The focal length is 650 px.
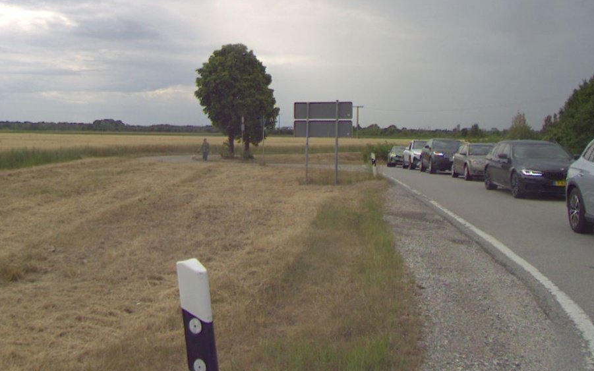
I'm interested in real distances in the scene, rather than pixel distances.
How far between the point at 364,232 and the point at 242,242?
6.96 feet

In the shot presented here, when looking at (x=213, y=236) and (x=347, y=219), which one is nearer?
(x=213, y=236)

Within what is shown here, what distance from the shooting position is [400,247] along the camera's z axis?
369 inches

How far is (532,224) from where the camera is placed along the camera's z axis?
41.0 feet

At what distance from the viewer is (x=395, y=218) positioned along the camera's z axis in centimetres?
1280

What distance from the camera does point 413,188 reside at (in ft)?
66.1

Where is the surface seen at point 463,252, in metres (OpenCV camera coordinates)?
(2.21, 0.86, 9.51)

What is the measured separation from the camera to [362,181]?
75.8 feet

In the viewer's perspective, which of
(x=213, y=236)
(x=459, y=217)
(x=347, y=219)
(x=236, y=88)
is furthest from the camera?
(x=236, y=88)

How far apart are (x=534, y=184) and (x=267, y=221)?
27.1 ft

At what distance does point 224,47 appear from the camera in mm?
48065

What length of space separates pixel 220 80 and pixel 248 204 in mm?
31754

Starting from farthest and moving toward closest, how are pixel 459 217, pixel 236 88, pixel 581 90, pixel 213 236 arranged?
1. pixel 581 90
2. pixel 236 88
3. pixel 459 217
4. pixel 213 236

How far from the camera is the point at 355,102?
23.9m

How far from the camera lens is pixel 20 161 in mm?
30862

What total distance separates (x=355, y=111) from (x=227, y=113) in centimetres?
2510

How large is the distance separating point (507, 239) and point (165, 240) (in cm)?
513

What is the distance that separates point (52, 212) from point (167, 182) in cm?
889

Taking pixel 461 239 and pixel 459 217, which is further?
pixel 459 217

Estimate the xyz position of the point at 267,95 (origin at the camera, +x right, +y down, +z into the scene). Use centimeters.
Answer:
(-221, -644, 4843)

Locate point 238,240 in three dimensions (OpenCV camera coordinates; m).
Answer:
(-0.91, 0.80, 9.96)

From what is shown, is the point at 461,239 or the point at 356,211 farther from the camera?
the point at 356,211

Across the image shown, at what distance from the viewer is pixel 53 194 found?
54.5ft
